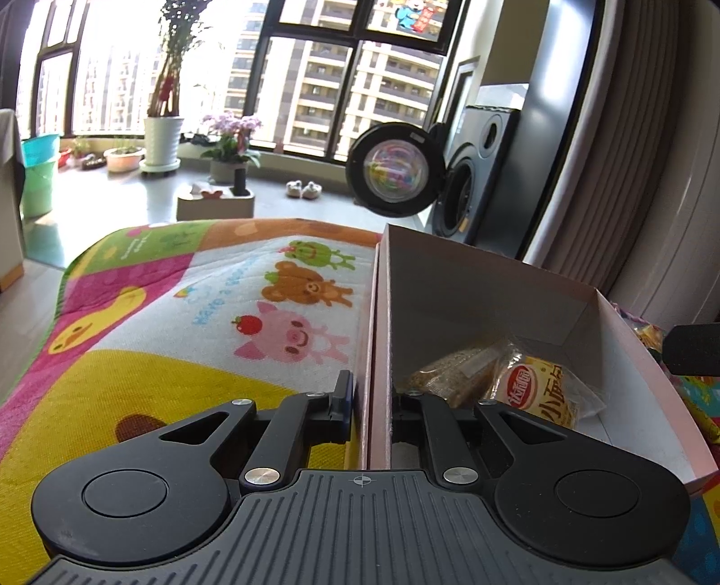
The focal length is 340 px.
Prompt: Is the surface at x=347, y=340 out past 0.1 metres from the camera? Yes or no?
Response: yes

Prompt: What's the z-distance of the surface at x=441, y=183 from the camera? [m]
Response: 1.600 metres

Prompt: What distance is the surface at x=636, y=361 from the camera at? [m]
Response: 0.165 metres

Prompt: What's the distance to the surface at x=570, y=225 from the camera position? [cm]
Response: 71.3 centimetres

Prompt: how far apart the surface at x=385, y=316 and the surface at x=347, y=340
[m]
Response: 0.088 metres

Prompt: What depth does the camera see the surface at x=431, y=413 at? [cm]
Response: 8.4 centimetres

